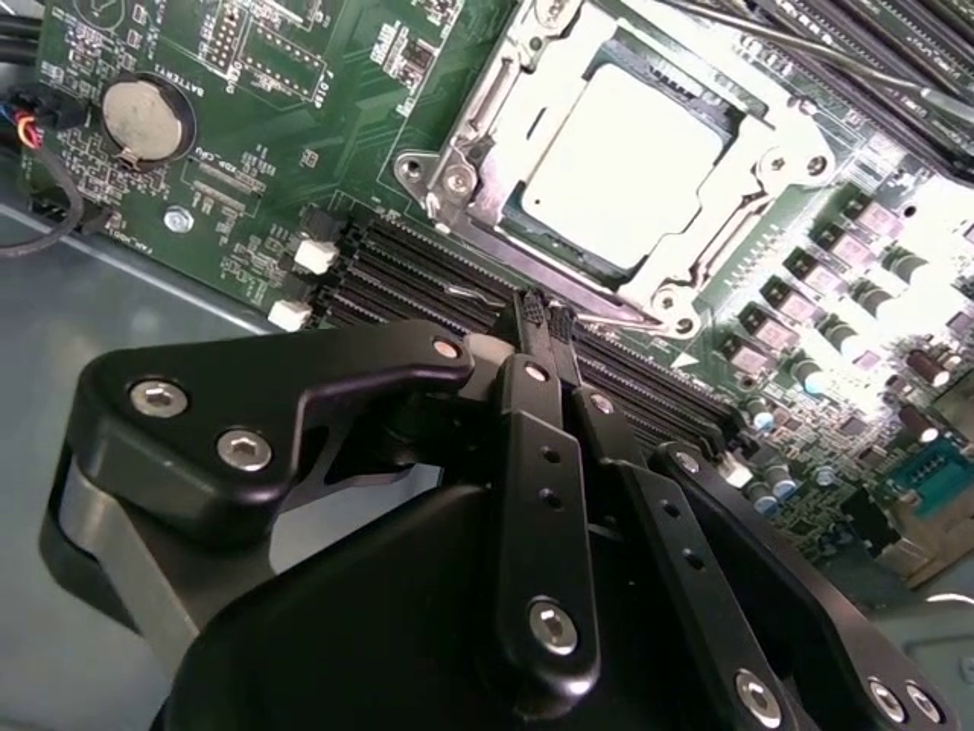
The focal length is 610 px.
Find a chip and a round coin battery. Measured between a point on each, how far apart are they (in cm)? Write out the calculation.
Chip: pixel (617, 160), depth ≈ 15.4 cm
Round coin battery: pixel (145, 116), depth ≈ 15.3 cm
Gap in the image plane ≈ 12.2 cm
Depth gap = 15.4 − 15.3 = 0.1 cm
Straight-line distance = √(gap in the image plane² + depth gap²) = √(12.2² + 0.1²) = 12.2 cm
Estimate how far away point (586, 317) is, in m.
0.186
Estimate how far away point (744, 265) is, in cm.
17.6
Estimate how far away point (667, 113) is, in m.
0.149
